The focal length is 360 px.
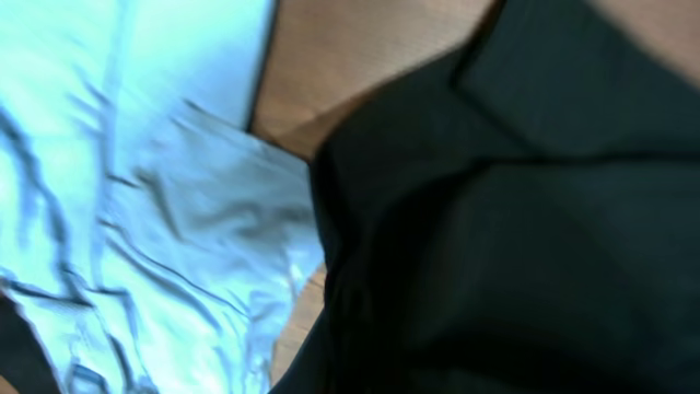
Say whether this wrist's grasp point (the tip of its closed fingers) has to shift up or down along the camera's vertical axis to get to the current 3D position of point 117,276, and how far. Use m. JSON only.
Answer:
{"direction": "down", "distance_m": 0.024}

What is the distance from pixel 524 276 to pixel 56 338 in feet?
1.16

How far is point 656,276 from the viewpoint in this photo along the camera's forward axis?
0.26 m

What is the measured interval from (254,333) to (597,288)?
0.27 m

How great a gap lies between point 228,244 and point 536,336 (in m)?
0.24

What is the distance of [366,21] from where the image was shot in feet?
0.80

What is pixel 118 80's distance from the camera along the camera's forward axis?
0.23 metres

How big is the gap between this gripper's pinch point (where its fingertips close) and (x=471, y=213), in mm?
177

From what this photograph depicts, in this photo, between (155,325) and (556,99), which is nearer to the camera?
(556,99)

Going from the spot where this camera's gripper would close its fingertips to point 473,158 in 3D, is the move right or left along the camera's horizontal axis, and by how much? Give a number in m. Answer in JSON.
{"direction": "right", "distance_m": 0.086}

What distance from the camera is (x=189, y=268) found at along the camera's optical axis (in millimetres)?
268

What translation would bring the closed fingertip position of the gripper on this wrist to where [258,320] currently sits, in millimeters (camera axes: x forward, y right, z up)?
(195, -75, -66)

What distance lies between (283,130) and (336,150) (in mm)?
45

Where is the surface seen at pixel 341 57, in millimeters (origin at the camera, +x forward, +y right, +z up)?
(251, -7, 99)

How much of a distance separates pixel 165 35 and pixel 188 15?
0.064 ft

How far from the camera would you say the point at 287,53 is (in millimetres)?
250

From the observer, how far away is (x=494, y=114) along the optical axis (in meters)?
0.24

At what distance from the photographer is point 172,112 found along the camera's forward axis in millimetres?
240

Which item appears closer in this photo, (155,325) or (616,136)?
(616,136)

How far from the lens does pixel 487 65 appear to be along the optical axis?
23.7 centimetres

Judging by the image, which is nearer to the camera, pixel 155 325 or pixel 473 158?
pixel 473 158

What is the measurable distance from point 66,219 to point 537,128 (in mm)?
334

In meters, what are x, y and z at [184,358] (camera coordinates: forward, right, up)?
(0.294, -0.140, -0.134)

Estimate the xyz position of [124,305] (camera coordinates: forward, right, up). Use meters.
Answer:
(0.266, -0.172, -0.081)

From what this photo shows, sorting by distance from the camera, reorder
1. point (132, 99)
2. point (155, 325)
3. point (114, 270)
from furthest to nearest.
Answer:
point (155, 325) > point (114, 270) > point (132, 99)

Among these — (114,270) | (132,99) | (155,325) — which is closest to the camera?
(132,99)

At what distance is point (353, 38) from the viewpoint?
24.8 centimetres
